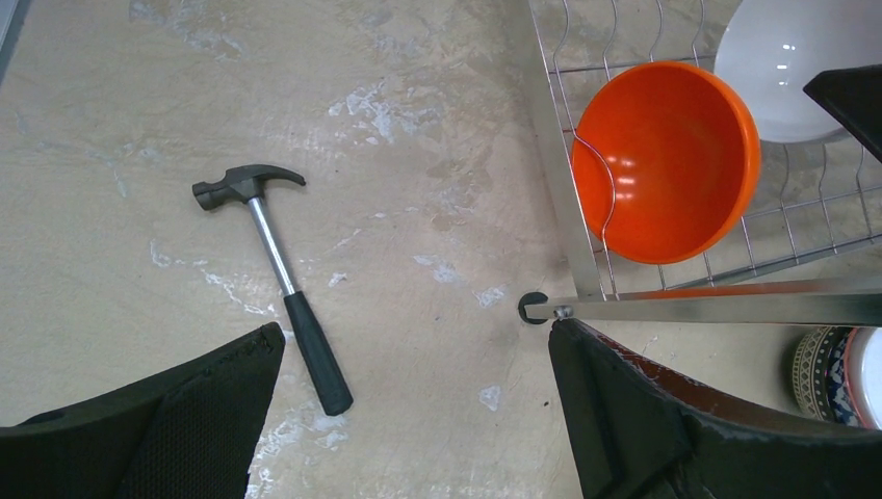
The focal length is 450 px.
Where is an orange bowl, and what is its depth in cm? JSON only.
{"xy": [666, 124], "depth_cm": 25.4}
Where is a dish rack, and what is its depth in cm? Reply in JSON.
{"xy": [579, 38], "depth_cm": 35.7}
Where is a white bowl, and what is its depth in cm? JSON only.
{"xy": [792, 38], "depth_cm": 27.9}
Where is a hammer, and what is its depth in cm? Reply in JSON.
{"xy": [240, 187], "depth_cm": 27.4}
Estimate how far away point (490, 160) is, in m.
0.33
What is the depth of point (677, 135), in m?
0.25
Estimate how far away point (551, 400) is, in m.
0.32
